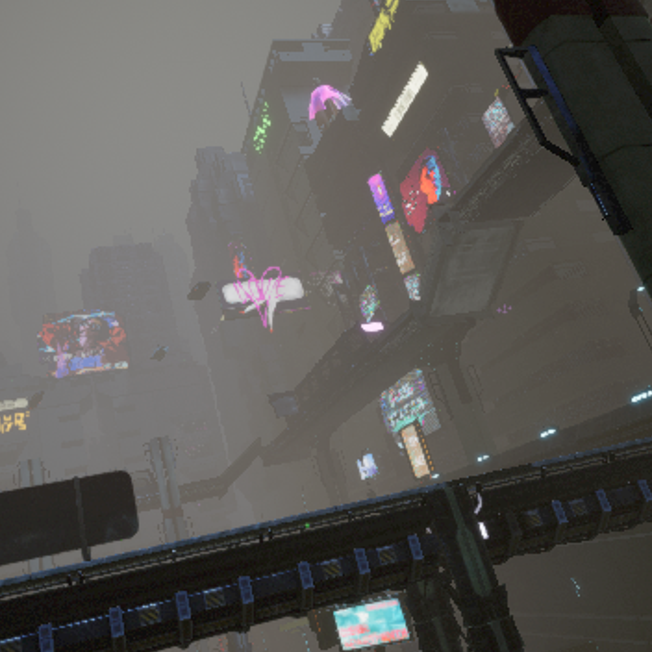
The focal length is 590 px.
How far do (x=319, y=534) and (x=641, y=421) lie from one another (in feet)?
59.1

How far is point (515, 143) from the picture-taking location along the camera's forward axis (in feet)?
99.6

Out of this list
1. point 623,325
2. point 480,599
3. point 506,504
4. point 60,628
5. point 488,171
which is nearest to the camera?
point 60,628

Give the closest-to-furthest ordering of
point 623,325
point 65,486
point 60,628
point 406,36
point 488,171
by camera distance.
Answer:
point 60,628, point 65,486, point 488,171, point 623,325, point 406,36

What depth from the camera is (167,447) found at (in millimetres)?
64471

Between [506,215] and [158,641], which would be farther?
[506,215]

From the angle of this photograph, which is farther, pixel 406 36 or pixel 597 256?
pixel 406 36

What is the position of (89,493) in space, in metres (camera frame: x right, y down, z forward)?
(-7.17, 5.09, 16.76)

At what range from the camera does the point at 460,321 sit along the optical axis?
3995 cm

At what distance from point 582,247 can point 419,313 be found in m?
14.5

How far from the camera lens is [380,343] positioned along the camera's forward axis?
43.5 m

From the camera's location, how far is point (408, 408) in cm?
6098

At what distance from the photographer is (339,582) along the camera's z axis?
42.7ft

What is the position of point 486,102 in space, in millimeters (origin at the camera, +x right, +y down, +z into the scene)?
(12343, -17843, 51650)

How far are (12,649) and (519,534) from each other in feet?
37.2

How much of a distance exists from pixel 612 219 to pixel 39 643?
1198 centimetres

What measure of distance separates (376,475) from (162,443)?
2924 centimetres

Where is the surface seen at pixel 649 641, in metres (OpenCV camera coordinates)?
(12.94, 13.07, 26.19)

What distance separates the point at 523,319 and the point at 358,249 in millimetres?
22369

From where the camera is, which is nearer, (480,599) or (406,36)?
(480,599)

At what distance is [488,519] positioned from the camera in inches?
604

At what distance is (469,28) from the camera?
55227 mm

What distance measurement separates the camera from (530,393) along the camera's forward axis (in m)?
46.1
